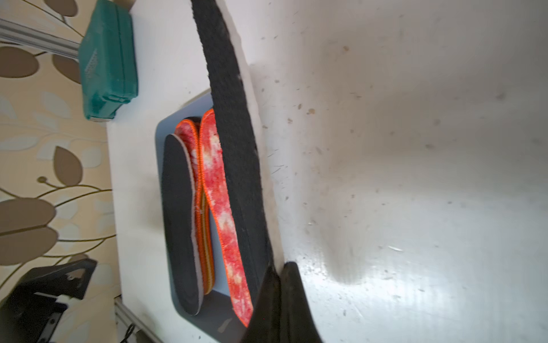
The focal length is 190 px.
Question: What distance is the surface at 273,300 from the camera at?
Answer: The camera is 7.3cm from the surface at 273,300.

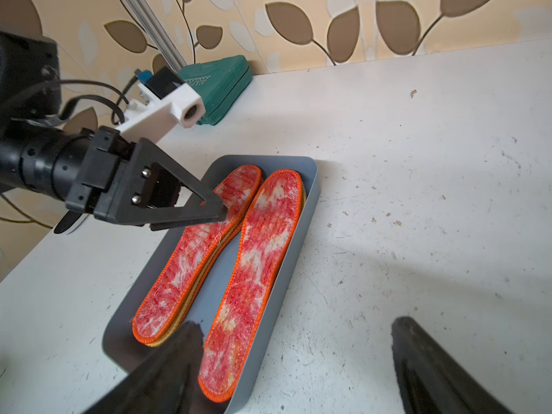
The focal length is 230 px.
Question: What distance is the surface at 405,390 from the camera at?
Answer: The camera is 8.1cm from the surface at 405,390.

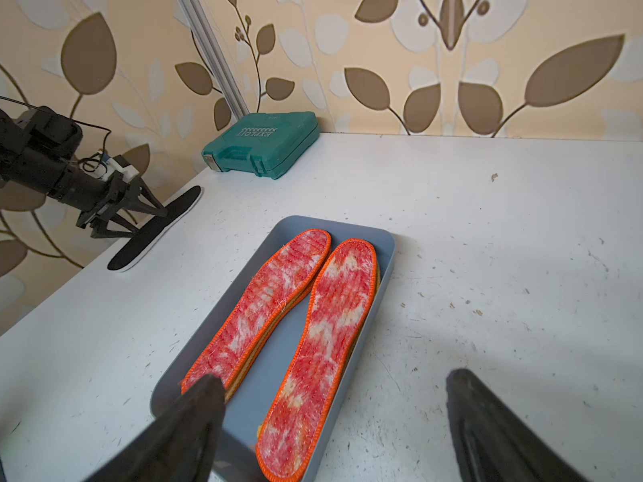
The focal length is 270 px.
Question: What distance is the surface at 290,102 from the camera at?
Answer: The camera is 70.5cm from the surface at 290,102.

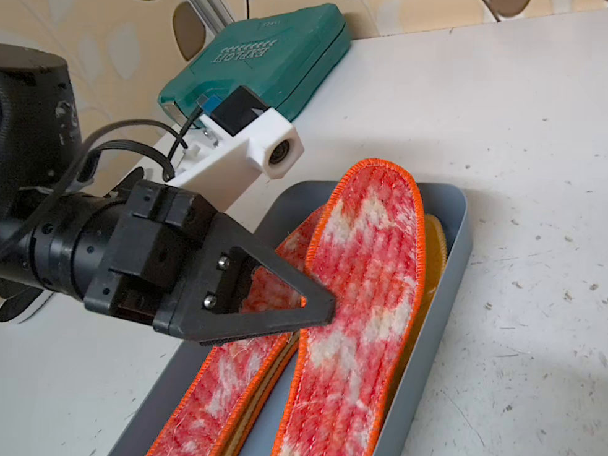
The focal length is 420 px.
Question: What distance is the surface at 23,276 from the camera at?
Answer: The camera is 27.4cm from the surface at 23,276.

